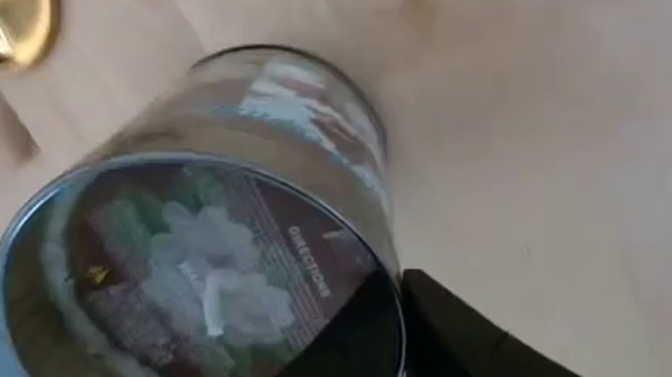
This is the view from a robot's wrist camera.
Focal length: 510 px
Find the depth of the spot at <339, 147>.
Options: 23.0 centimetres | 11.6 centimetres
11.6 centimetres
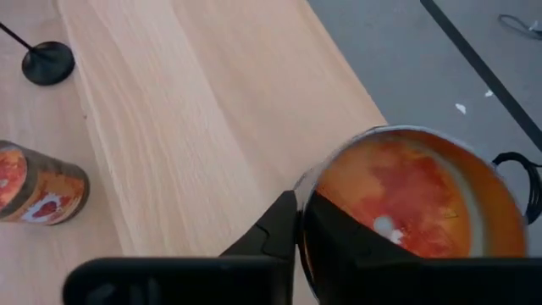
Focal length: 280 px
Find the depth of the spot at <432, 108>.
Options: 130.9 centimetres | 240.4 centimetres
130.9 centimetres
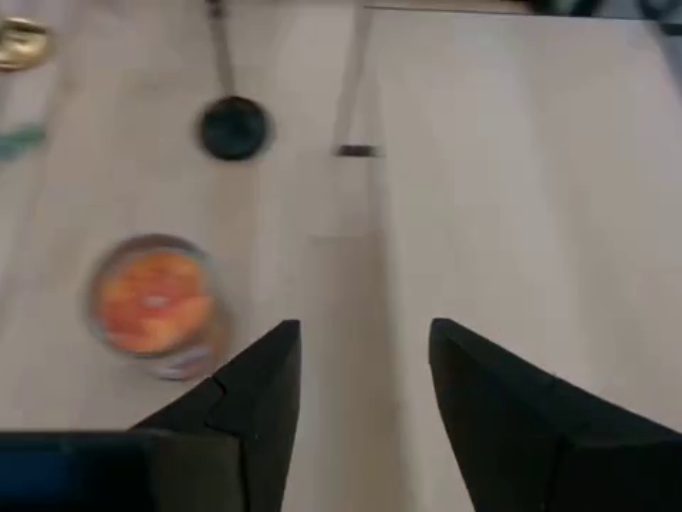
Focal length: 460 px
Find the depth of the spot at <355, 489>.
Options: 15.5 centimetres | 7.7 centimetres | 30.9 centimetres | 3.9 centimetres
30.9 centimetres
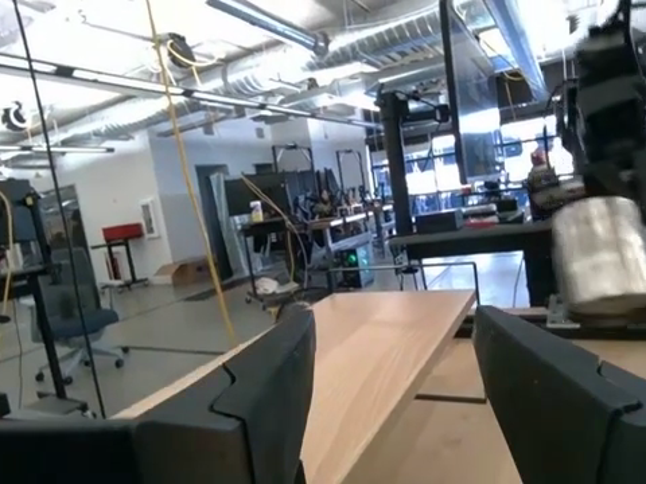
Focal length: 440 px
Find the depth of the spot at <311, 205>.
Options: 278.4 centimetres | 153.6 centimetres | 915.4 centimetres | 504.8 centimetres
504.8 centimetres
